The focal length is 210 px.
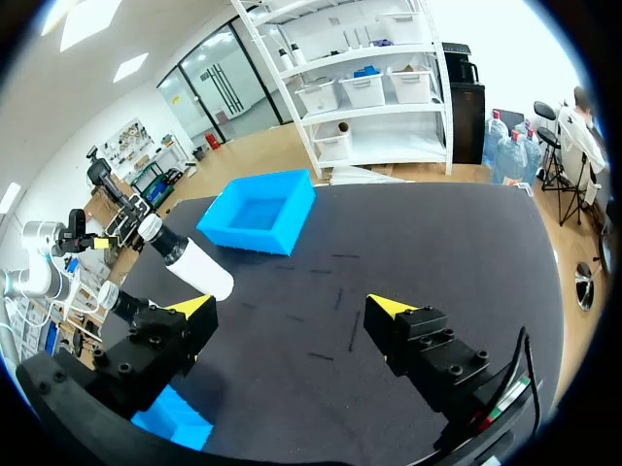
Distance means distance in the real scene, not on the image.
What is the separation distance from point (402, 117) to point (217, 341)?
1.92 meters

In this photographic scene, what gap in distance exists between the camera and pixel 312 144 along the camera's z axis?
161.3 centimetres

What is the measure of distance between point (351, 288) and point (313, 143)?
1.55 metres

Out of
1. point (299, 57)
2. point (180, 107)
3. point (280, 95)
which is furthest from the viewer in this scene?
point (180, 107)

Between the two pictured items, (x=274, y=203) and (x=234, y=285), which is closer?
(x=234, y=285)

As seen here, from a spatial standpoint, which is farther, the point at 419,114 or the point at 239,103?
the point at 239,103

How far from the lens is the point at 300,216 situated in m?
0.39

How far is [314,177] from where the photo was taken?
1.89m

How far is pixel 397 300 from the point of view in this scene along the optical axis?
24.5 cm

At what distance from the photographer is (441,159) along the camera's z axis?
1.20m

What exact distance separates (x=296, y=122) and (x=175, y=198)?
2.83 meters

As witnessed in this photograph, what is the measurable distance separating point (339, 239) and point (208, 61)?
4298 mm

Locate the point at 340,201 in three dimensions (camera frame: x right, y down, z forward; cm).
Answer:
(8.4, -5.3, 41.4)

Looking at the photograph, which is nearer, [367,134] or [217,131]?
[367,134]

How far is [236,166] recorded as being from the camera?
2.90 metres

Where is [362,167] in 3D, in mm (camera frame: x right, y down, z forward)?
(508, -489, 1577)

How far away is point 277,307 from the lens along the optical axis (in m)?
0.31

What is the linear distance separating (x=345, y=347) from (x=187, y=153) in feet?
17.59

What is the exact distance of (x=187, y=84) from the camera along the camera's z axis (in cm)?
310.0

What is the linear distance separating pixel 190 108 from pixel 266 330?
16.337ft

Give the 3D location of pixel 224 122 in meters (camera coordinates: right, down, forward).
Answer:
(-1.611, -2.233, 3.774)

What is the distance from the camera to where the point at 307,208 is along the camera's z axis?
417 millimetres

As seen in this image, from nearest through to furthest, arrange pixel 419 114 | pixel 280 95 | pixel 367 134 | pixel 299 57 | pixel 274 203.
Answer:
pixel 274 203
pixel 299 57
pixel 419 114
pixel 367 134
pixel 280 95
